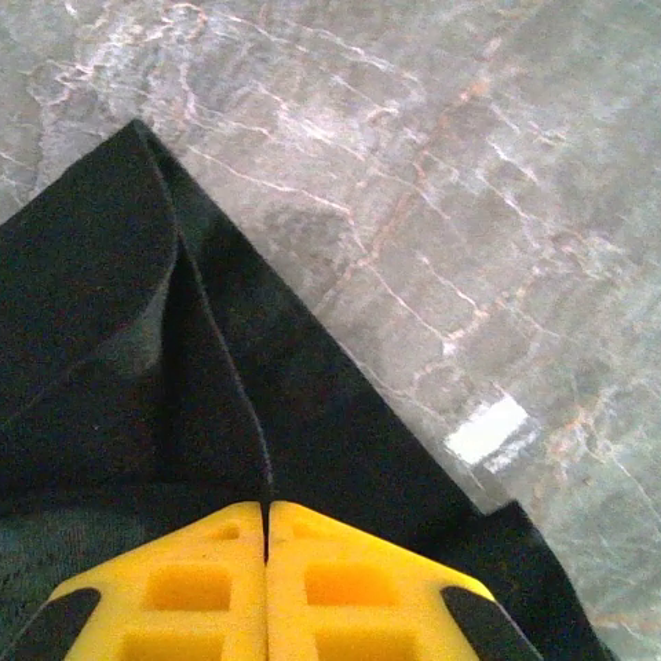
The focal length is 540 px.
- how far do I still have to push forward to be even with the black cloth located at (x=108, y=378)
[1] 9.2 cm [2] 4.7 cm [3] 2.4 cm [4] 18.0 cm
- 2
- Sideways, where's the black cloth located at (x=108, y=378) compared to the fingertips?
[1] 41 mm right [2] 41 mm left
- 2
